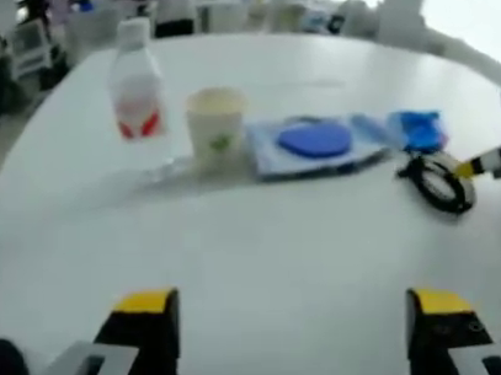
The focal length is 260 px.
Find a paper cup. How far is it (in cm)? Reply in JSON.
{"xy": [216, 123], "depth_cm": 24.5}
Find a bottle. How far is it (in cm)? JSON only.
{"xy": [137, 92], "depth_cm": 19.6}
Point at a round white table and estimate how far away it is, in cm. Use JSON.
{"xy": [256, 264], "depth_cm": 21.3}
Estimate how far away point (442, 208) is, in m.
0.283
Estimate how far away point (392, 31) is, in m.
1.282
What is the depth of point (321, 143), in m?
0.344
